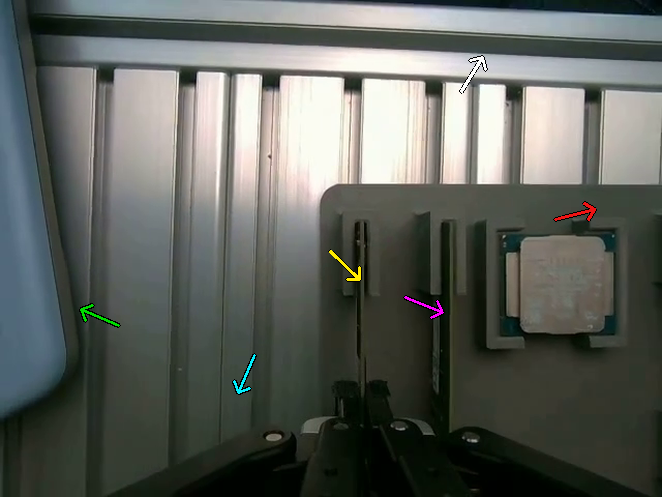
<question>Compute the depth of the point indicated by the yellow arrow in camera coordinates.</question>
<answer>172 mm</answer>
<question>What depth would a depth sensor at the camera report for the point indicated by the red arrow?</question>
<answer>194 mm</answer>
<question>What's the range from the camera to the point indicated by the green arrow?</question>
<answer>192 mm</answer>
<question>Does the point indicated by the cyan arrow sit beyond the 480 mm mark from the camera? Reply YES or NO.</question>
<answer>NO</answer>
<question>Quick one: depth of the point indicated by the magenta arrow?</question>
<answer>175 mm</answer>
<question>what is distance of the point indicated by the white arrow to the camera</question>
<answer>200 mm</answer>
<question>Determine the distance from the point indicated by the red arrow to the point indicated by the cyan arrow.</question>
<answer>192 mm</answer>
